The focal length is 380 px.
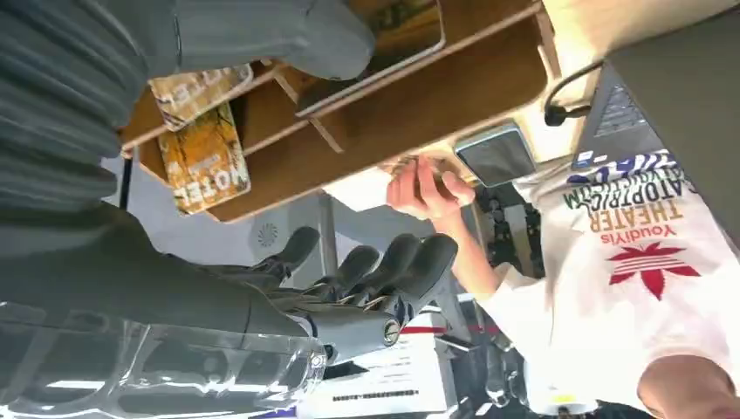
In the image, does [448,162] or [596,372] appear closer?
[448,162]

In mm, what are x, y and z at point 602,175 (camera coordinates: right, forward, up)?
(467, 754, 76)

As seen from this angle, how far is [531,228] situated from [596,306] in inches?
57.93

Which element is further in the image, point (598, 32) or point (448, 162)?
point (448, 162)

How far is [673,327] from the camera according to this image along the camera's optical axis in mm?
652

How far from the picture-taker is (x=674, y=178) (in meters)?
0.73

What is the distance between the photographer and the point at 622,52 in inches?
12.82

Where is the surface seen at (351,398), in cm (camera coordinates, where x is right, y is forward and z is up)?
(-29.9, 582.8, -287.8)

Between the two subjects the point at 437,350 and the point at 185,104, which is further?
the point at 437,350

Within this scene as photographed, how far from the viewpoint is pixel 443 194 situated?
19.09 inches

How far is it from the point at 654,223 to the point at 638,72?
538mm

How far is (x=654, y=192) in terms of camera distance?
731 millimetres

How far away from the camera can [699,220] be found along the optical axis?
2.276 ft

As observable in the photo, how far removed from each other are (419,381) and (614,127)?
19.508ft

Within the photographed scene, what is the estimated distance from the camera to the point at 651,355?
0.65m

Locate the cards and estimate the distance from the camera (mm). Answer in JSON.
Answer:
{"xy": [202, 153], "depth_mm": 209}

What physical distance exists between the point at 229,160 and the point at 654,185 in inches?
32.56

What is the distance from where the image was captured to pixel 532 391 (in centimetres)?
171.1
